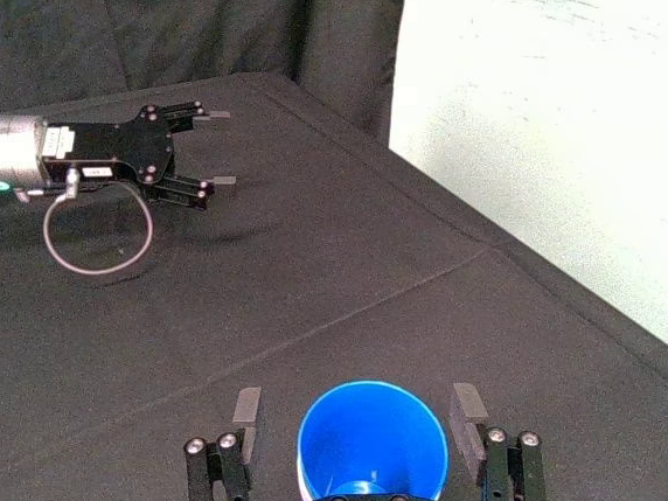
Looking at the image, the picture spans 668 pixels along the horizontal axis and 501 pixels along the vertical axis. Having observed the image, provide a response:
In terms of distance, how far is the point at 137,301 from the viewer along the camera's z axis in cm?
39.1

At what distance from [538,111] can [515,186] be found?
0.427 ft

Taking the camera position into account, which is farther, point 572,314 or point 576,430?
point 572,314

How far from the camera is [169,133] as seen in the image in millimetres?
387

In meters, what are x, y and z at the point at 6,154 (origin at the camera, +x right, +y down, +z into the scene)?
(-0.244, -0.071, 0.339)

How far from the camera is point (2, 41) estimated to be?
0.638 metres

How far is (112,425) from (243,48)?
0.674 m

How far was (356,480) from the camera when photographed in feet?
0.924

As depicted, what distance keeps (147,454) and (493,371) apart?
0.821 ft

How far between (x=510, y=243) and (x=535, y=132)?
338 millimetres

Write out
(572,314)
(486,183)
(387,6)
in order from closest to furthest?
1. (572,314)
2. (387,6)
3. (486,183)

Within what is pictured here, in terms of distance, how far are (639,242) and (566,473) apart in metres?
0.458

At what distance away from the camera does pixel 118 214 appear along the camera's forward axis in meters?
0.487

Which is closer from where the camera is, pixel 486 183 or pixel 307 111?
pixel 307 111

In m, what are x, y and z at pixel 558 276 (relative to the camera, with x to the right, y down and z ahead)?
(0.211, 0.024, 0.432)

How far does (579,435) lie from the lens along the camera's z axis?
1.014 ft

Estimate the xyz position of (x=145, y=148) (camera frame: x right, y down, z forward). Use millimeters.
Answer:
(-154, -83, 373)

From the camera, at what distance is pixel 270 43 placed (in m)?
0.807

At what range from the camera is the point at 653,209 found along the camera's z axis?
1.964ft

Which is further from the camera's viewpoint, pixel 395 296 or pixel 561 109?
pixel 561 109

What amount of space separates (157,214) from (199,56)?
39.7cm

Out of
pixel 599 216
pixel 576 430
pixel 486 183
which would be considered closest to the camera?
pixel 576 430

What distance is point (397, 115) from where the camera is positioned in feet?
3.327
